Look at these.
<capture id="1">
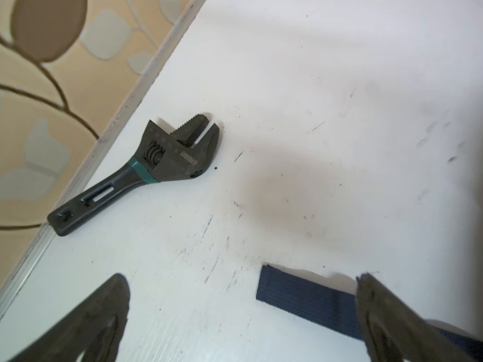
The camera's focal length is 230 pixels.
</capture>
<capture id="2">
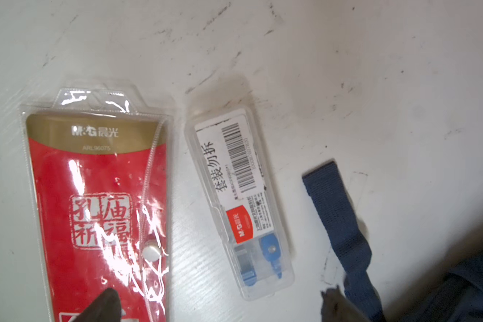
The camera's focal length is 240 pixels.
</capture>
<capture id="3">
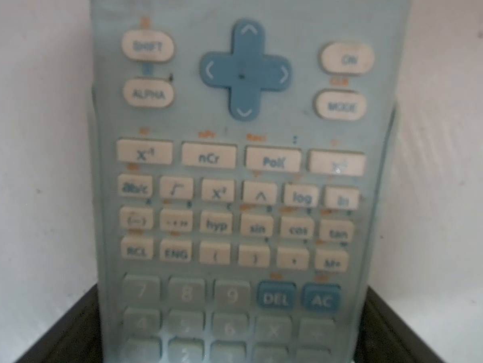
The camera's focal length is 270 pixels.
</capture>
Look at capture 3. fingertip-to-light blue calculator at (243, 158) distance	5.6 centimeters
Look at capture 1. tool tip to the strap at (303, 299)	10.6 centimeters
